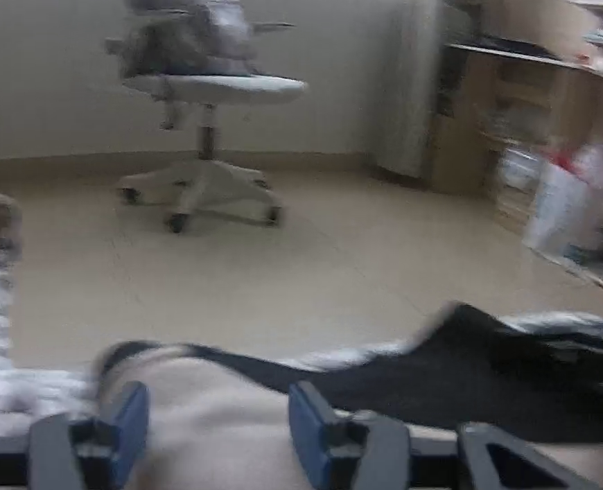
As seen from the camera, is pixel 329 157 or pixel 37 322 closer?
pixel 37 322

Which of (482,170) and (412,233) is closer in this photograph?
(412,233)

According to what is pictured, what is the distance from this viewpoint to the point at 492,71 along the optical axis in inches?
90.21

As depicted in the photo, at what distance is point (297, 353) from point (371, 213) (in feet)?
3.298

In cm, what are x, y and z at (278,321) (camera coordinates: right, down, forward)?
(-5.0, 17.1, 114.8)

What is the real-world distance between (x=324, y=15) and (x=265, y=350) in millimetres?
1743

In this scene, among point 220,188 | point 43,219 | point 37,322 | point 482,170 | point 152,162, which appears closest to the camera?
point 37,322

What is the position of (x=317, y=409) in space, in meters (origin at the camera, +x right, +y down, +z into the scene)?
(0.004, 0.038, 0.118)

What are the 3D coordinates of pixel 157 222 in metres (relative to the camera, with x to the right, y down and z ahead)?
(-0.448, -0.071, 1.582)

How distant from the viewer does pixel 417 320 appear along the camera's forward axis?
4.062 ft

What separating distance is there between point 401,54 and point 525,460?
247.6 cm

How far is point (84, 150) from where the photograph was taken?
1977 mm

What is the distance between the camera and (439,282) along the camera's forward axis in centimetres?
145.7

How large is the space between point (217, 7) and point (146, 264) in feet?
2.761

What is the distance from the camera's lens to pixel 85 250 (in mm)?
1331

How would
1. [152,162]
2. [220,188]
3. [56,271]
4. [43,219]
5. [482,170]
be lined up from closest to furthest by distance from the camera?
[56,271], [43,219], [220,188], [152,162], [482,170]

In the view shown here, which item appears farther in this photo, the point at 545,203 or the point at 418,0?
the point at 418,0

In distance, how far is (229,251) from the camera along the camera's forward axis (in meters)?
1.459

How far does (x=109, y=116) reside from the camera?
1.976 metres

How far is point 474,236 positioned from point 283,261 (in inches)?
32.86

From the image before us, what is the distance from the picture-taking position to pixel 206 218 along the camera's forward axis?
1.669 m

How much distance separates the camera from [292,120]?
7.683 feet

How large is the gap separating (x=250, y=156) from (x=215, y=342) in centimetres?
139.6
